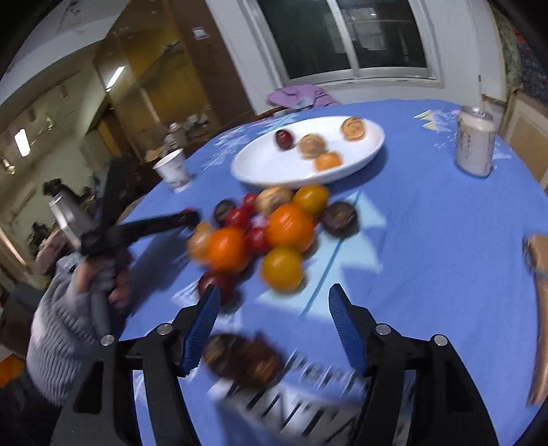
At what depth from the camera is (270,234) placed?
196 millimetres

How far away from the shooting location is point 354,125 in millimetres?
311

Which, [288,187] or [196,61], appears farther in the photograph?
[196,61]

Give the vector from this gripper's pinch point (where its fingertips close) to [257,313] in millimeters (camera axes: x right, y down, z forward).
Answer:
(-17, 33, 46)

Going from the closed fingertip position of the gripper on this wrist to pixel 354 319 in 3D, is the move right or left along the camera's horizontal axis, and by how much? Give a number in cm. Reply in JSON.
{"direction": "right", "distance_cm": 3.3}

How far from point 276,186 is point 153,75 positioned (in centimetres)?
166.2

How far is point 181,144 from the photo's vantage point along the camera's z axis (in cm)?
130.6

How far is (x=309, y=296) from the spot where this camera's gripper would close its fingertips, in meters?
0.053

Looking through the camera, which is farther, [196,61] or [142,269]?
[196,61]

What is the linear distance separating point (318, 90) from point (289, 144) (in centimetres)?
86.0

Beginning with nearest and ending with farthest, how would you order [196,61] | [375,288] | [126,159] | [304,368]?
1. [304,368]
2. [375,288]
3. [126,159]
4. [196,61]

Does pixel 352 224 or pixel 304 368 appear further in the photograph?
pixel 352 224

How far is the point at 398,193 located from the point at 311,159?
155 mm

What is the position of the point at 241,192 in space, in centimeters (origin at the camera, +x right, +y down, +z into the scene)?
(-5.5, -6.8, 33.8)

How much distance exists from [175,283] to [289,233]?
0.524 ft

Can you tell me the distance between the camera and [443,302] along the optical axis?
0.392 feet

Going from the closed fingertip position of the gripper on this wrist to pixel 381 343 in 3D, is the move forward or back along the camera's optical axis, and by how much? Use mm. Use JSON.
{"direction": "back", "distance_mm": 64}

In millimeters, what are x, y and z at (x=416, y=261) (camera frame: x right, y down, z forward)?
(124, 24, 154)

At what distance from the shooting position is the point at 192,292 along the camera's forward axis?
0.217 m

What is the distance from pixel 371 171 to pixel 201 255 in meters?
0.248

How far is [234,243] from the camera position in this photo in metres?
0.188

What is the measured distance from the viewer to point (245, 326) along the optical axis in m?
0.169

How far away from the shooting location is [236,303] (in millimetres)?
190

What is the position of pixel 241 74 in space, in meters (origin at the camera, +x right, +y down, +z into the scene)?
(-0.256, -1.191, 1.240)

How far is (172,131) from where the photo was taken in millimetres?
1228

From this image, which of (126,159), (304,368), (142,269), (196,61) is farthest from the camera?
(196,61)

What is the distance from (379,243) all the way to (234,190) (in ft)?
0.828
